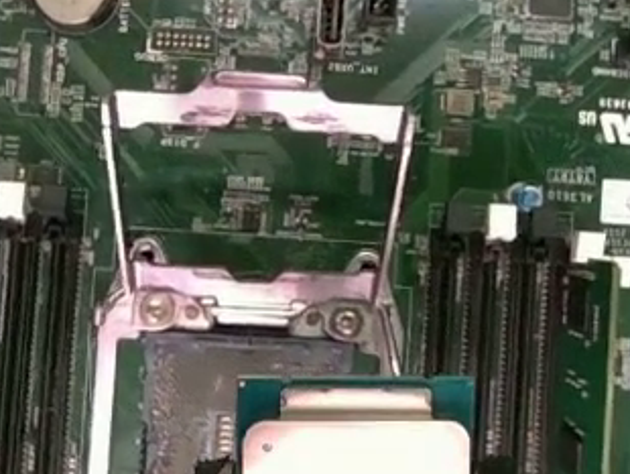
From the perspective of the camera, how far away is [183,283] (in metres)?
0.20

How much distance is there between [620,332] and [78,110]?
150 mm

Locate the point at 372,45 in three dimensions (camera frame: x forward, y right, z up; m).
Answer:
(0.204, 0.015, 0.049)

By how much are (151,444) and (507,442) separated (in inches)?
3.46

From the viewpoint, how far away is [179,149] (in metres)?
0.20

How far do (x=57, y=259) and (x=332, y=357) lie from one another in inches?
2.81

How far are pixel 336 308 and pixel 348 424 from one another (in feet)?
0.17

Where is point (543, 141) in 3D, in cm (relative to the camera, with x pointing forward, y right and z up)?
(20.8, 5.9, 2.5)

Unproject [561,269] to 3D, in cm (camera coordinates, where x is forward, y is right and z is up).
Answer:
(20.0, 6.0, -0.8)

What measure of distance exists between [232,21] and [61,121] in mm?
50

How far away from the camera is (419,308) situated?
8.15 inches

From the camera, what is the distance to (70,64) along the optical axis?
0.20m

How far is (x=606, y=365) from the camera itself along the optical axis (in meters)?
0.18

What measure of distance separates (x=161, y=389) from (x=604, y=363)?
103 millimetres

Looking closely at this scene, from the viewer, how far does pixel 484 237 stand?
0.20 metres

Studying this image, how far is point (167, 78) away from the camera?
0.20 m

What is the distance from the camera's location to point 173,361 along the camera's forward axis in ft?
0.66

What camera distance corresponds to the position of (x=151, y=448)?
0.665ft
